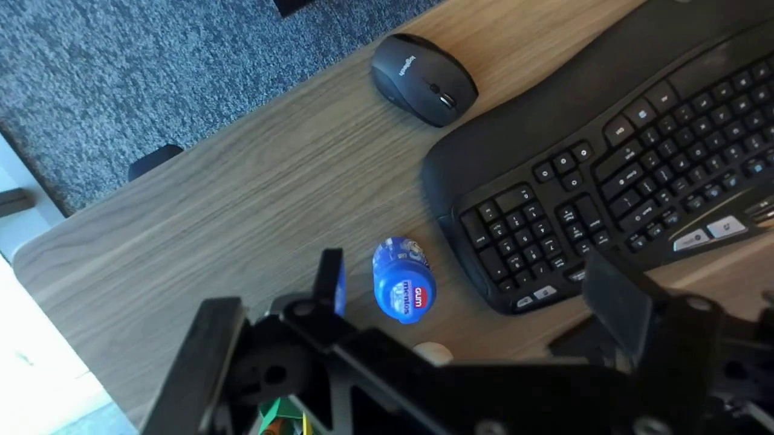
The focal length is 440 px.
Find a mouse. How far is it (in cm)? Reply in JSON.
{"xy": [423, 79], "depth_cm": 40.9}
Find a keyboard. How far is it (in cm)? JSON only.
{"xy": [617, 162], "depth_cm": 42.6}
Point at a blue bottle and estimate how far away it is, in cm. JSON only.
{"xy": [404, 280], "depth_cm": 39.0}
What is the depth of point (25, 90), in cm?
112.8
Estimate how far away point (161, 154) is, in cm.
47.8
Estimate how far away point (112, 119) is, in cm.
115.5
